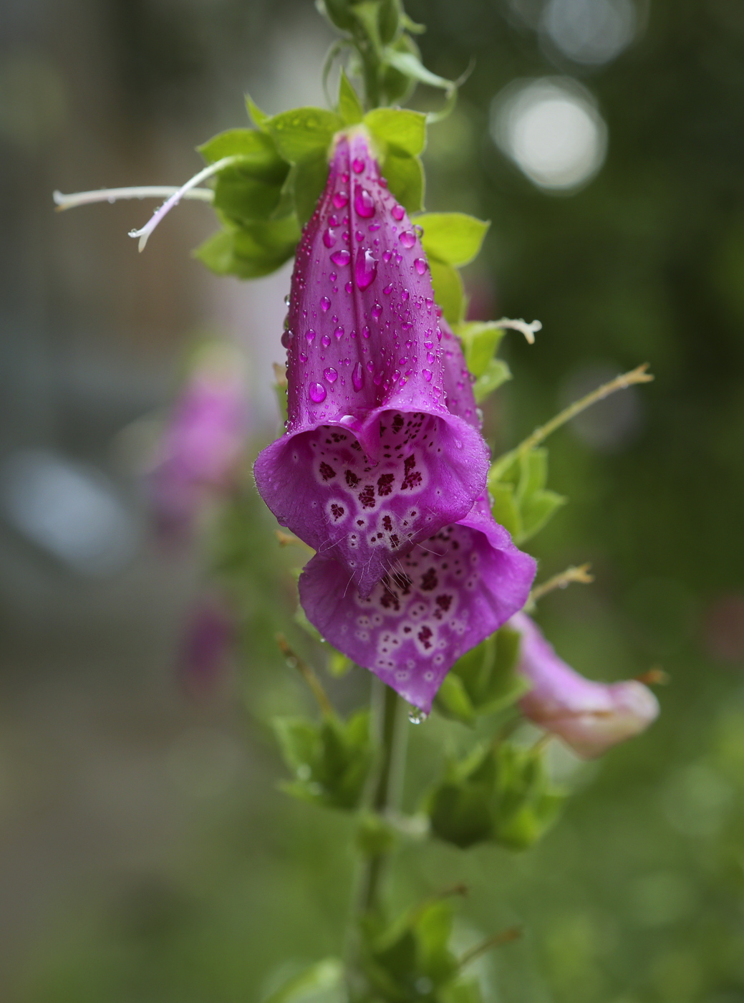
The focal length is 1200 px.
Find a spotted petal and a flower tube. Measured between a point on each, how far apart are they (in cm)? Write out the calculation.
Spotted petal: at (422, 604), depth ≈ 12.8 cm
Flower tube: at (367, 386), depth ≈ 12.3 cm
Offset across the image ≈ 2.4 cm
Depth offset = 12.8 − 12.3 = 0.5 cm
Distance = √(offset across the image² + depth offset²) = √(2.4² + 0.5²) = 2.5 cm
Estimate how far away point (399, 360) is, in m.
0.123
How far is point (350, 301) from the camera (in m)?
0.126
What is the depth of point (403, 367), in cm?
12.2
